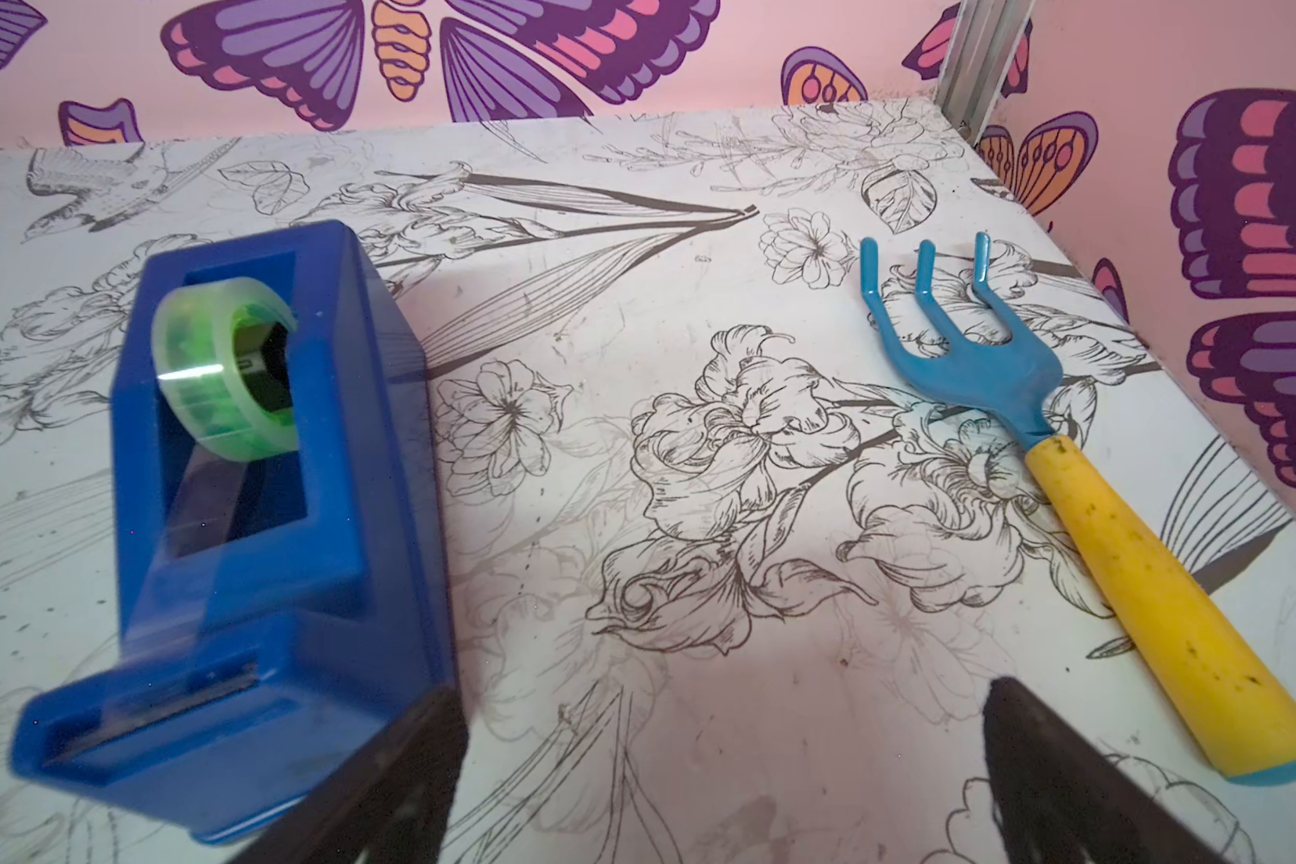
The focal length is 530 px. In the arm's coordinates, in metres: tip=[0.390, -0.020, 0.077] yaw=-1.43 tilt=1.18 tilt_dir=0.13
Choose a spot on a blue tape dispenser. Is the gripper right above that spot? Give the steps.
Blue tape dispenser: pixel (260, 521)
Where the gripper would land: (719, 780)
Offset right in the image: about -0.116 m
Offset up in the image: about 0.042 m
Image right, in the arm's axes = (cos(yaw), sin(yaw)) = (cos(-1.43), sin(-1.43)) = (0.140, -0.990)
Image up, in the arm's axes = (-sin(yaw), cos(yaw)) = (0.990, 0.140)
Move = offset right * image right + offset up * image up = -0.116 * (0.140, -0.990) + 0.042 * (0.990, 0.140) = (0.025, 0.121) m
Target = tip + move = (0.390, -0.020) + (0.025, 0.121) = (0.415, 0.101) m
Distance to move = sqrt(0.025^2 + 0.121^2) = 0.124 m
Lined up (within 0.02 m)? 0.124 >= 0.02, so no
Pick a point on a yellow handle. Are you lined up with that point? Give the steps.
Yellow handle: pixel (1121, 540)
Where the gripper would land: (719, 780)
Offset right in the image: about 0.128 m
Offset up in the image: about 0.060 m
Image right, in the arm's axes = (cos(yaw), sin(yaw)) = (cos(-1.43), sin(-1.43)) = (0.140, -0.990)
Image up, in the arm's axes = (-sin(yaw), cos(yaw)) = (0.990, 0.140)
Move = offset right * image right + offset up * image up = 0.128 * (0.140, -0.990) + 0.060 * (0.990, 0.140) = (0.077, -0.118) m
Target = tip + move = (0.390, -0.020) + (0.077, -0.118) = (0.467, -0.138) m
Distance to move = sqrt(0.077^2 + (-0.118)^2) = 0.141 m
Lined up (within 0.02 m)? 0.141 >= 0.02, so no
